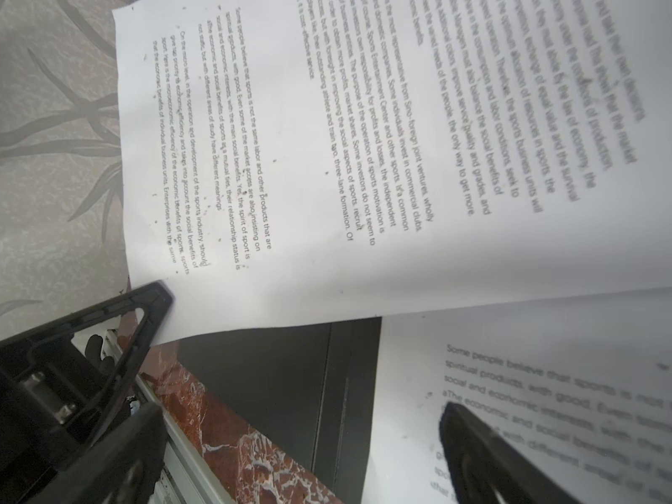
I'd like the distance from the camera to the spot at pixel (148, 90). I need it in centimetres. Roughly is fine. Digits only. 17
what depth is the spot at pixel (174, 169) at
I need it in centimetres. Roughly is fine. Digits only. 16
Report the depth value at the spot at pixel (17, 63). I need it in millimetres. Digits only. 456
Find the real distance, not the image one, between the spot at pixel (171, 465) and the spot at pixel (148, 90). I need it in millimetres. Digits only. 352
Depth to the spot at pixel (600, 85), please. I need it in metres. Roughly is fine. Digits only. 0.12
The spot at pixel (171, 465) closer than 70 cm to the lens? Yes
